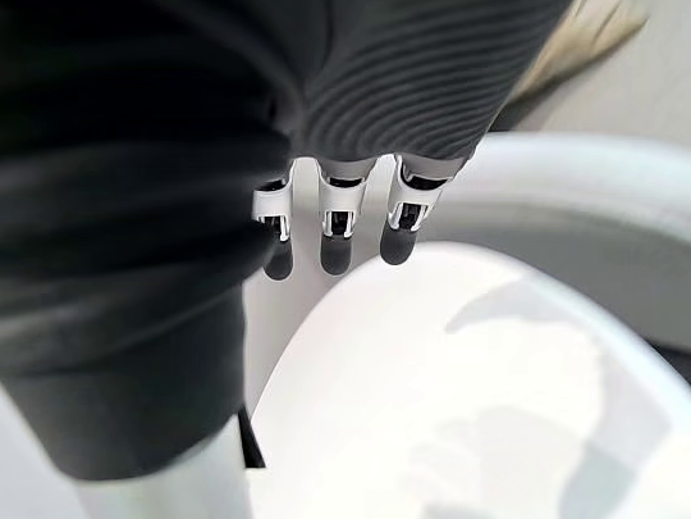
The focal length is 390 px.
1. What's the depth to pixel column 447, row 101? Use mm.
79 millimetres.
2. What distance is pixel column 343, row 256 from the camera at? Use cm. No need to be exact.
Roughly 17 centimetres from the viewpoint.
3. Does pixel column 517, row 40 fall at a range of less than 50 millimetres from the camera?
No
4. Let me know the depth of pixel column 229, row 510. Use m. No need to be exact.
That's 0.07 metres.
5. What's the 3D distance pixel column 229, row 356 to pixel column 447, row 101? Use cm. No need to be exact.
My estimate is 6 centimetres.
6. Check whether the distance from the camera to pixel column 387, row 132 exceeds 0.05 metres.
Yes
